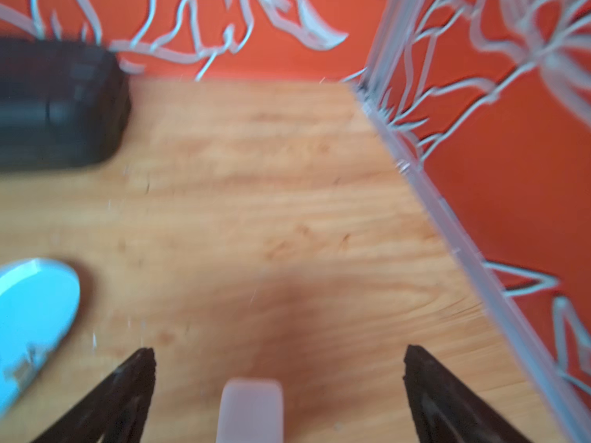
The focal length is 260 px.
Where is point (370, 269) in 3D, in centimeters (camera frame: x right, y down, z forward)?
(6.7, 4.1, 24.7)

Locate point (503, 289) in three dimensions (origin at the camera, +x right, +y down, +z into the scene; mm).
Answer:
(217, 66, 294)

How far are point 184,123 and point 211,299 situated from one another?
0.216 m

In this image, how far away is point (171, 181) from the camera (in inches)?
10.33

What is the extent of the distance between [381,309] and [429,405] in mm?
142

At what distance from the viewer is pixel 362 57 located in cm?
48.2

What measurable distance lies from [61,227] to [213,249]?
129 mm

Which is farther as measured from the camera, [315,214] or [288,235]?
[315,214]

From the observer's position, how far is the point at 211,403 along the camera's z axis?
169mm

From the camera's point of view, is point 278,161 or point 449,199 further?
point 449,199

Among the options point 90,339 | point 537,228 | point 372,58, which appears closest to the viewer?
point 90,339

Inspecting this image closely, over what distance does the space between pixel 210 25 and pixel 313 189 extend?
0.303m

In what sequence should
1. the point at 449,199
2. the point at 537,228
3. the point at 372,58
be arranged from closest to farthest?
the point at 537,228 < the point at 449,199 < the point at 372,58

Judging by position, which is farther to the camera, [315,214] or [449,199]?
[449,199]

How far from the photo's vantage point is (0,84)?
20.3 centimetres

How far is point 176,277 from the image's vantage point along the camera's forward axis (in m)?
0.208

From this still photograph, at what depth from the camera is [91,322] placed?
17.9 centimetres

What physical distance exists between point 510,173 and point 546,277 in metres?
0.096

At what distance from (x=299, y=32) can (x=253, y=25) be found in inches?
3.04

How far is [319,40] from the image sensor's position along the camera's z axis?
44.5 centimetres

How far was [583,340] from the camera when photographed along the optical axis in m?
0.238

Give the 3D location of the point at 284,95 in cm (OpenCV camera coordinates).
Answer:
(-1.7, -17.7, 38.8)

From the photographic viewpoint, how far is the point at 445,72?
34.4 centimetres
